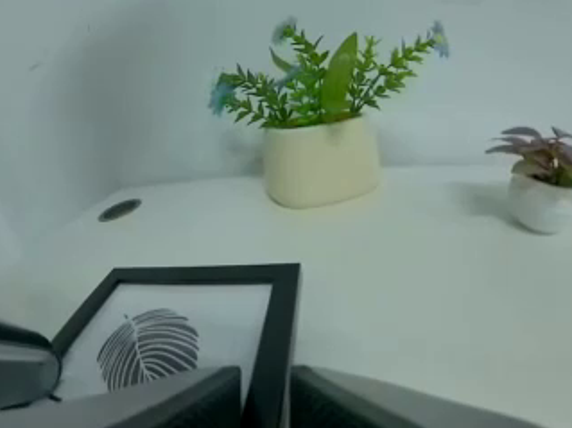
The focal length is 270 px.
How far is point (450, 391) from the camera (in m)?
0.098
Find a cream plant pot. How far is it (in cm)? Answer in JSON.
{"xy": [320, 165], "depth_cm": 24.4}
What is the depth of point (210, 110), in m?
0.366
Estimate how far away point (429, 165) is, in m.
0.305
